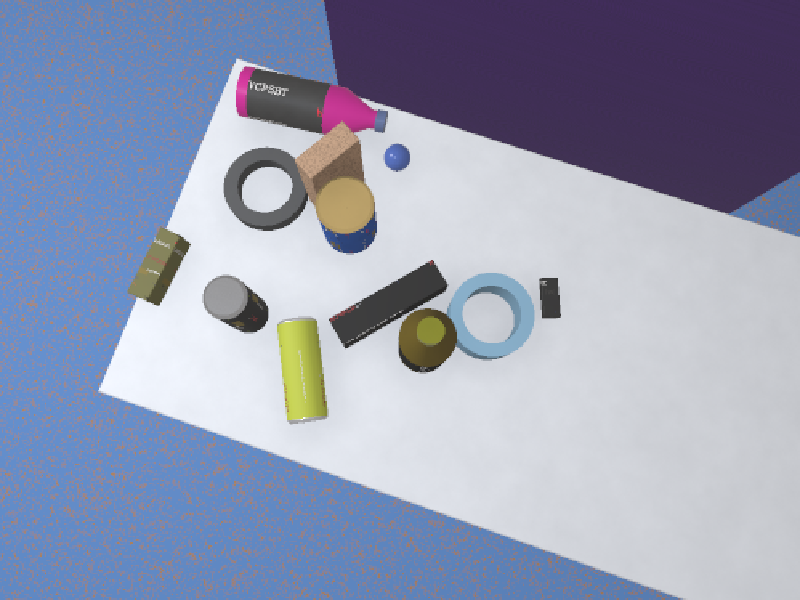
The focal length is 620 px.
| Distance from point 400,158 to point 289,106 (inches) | 6.5 inches |
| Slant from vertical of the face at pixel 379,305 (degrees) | 90 deg |
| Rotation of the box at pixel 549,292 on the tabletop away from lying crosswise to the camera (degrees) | 88 deg |
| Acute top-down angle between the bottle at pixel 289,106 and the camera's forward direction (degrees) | 81 deg |
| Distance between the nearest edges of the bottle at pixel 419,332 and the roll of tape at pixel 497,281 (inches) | 0.3 inches |
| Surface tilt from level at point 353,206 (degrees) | 0 deg |
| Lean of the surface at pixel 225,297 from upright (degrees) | 90 deg |
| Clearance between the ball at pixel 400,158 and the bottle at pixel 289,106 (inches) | 0.8 inches |
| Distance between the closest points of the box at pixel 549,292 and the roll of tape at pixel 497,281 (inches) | 0.8 inches |
